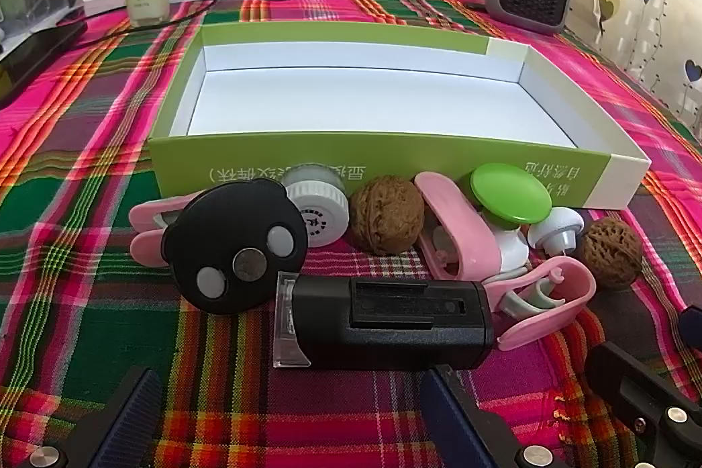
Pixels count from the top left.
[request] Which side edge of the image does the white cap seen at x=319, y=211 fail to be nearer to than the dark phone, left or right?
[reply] Left
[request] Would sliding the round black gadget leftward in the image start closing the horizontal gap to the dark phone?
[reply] Yes
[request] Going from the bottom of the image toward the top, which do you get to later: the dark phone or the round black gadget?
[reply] The dark phone
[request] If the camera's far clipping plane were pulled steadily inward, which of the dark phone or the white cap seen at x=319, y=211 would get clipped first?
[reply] The dark phone
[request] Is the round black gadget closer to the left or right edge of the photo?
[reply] Left
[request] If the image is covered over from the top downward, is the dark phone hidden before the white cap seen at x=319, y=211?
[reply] Yes
